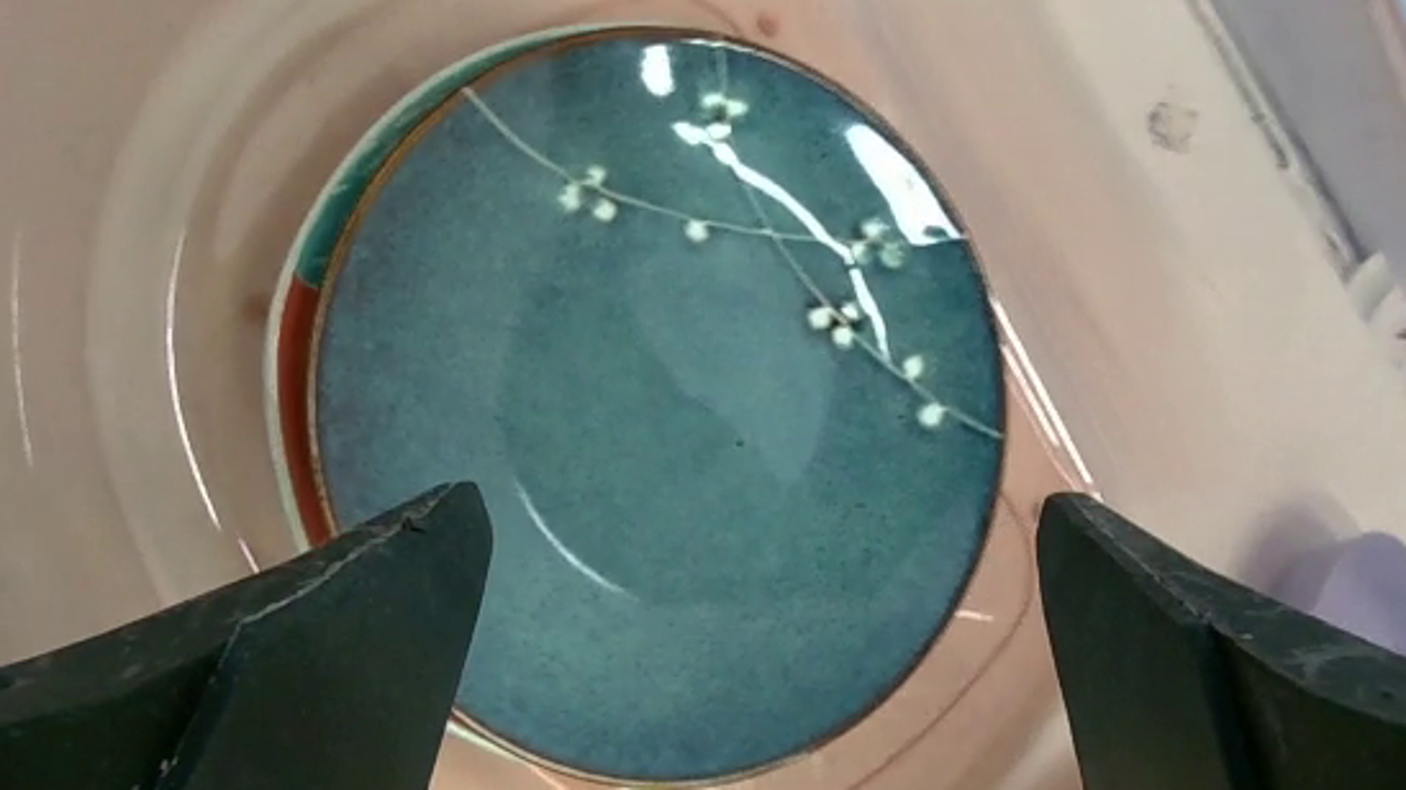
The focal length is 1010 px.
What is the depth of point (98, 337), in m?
0.245
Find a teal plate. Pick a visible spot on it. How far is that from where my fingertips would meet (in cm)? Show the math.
Where the fingertips would meet: at (757, 513), depth ≈ 14.9 cm
Teal plate: at (645, 288), depth ≈ 29.5 cm
Forward = object depth - fingertip depth = 29.5 - 14.9 = 14.6 cm
Right of the fingertips ≈ -3.8 cm
Down from the fingertips ≈ -4.9 cm
Straight-line distance = sqrt(forward^2 + right^2 + down^2) = sqrt(14.6^2 + (-3.8)^2 + (-4.9)^2) = 15.9 cm
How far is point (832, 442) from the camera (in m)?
0.318
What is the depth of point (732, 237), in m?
0.306
